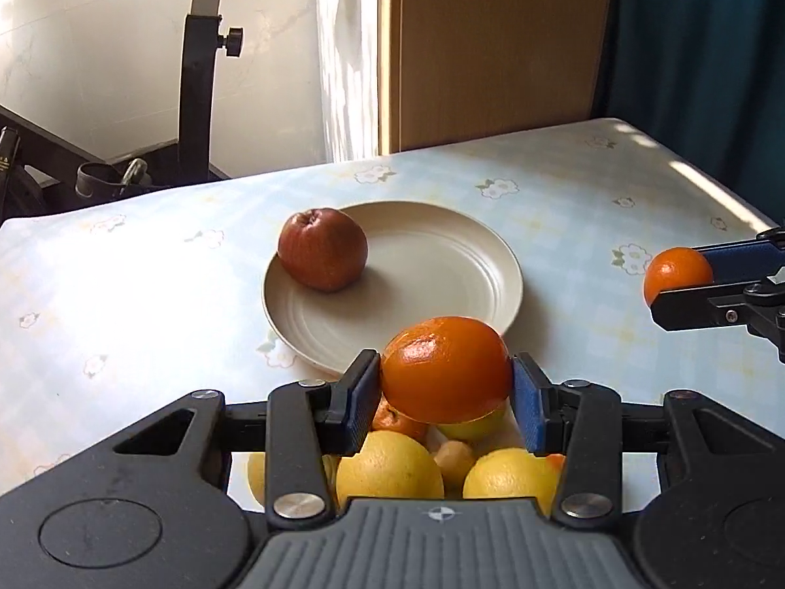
### If the large red apple located at (322, 248) and the orange located at (446, 369) are sorted by x with reverse=True, which ends up last, the large red apple located at (322, 248) or the orange located at (446, 369)?
The large red apple.

### Moving the orange located at (446, 369) and the large red apple located at (322, 248) only sideways so that one eclipses the other as seen from the camera, which gets eclipsed, the large red apple located at (322, 248) or the orange located at (446, 369)?
The large red apple.

### If pixel size alone were used to judge real size, would that method underestimate or overestimate the large red apple located at (322, 248) relative to the orange located at (446, 369)?
Underestimate.

### Copying the photo's arrangement of the large red apple located at (322, 248) and the orange located at (446, 369) onto a shelf, which side would the orange located at (446, 369) occupy, right or left?
Right.

